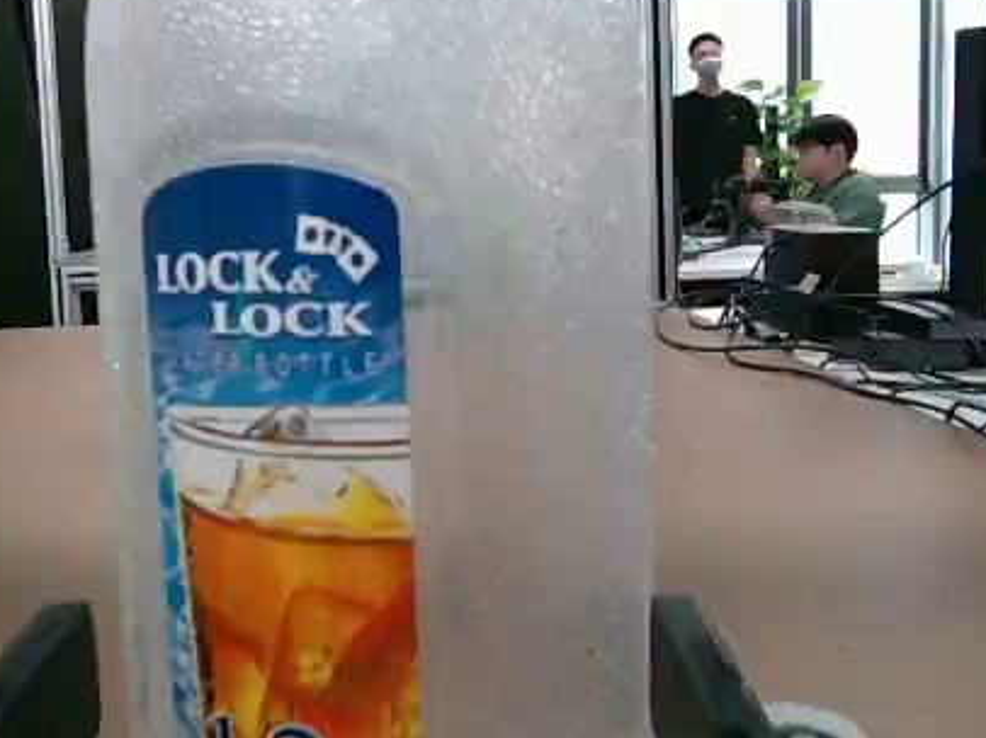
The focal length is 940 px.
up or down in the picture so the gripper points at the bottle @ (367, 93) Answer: up
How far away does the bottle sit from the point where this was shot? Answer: 116 millimeters
